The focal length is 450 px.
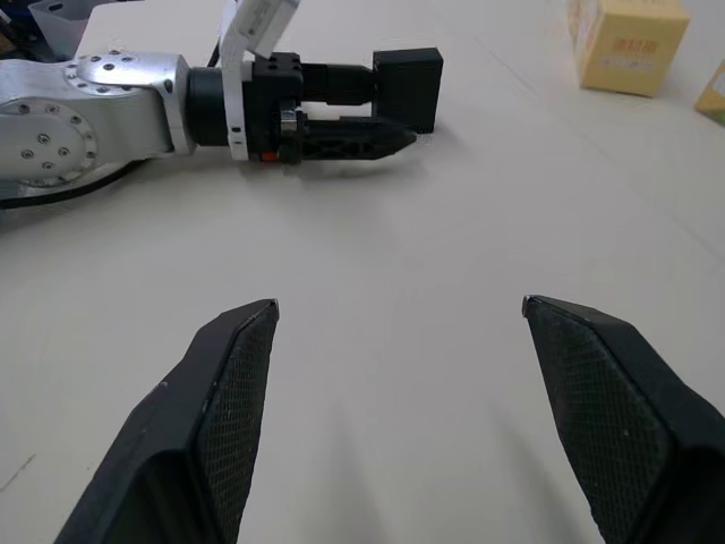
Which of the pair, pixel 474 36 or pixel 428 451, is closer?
pixel 428 451

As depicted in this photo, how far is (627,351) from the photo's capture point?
7.1cm

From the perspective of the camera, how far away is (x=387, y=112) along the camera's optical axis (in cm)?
32.1

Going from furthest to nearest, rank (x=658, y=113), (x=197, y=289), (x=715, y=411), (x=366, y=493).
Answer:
(x=658, y=113), (x=197, y=289), (x=366, y=493), (x=715, y=411)

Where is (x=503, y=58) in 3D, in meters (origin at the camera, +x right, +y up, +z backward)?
(0.144, 0.209, -0.434)

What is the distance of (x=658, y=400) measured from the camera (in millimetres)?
62

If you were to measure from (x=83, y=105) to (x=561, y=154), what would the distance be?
31.4 centimetres

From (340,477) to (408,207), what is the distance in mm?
167

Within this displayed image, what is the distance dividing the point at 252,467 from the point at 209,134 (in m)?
0.254

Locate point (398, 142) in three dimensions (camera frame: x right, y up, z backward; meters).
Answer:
(0.027, 0.085, -0.294)

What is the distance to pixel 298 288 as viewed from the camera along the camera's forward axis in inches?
9.42

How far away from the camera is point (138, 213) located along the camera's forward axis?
10.67 inches

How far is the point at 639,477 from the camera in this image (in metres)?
0.062

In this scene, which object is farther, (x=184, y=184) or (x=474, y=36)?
(x=474, y=36)

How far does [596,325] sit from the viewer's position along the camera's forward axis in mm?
78

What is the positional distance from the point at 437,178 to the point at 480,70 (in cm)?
18.0

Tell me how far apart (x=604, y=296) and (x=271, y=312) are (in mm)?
206

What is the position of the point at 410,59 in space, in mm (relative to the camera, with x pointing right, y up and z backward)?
(37, 144, -302)

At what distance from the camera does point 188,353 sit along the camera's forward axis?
0.072 metres

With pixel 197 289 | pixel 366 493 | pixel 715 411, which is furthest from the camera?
pixel 197 289

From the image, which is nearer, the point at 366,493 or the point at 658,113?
the point at 366,493

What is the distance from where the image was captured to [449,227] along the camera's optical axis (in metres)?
0.272

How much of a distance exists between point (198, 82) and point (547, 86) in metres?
0.298
